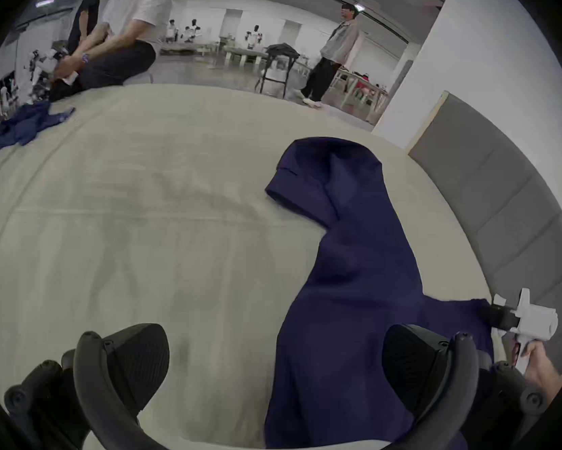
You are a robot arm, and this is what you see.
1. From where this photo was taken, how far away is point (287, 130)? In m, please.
about 0.378 m
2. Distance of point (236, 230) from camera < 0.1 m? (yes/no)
no
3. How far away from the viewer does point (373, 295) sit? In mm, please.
about 177 mm
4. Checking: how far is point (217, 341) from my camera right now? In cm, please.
about 11.8 cm
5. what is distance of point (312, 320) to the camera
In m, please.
about 0.151 m
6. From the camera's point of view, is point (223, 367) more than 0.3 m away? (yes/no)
no
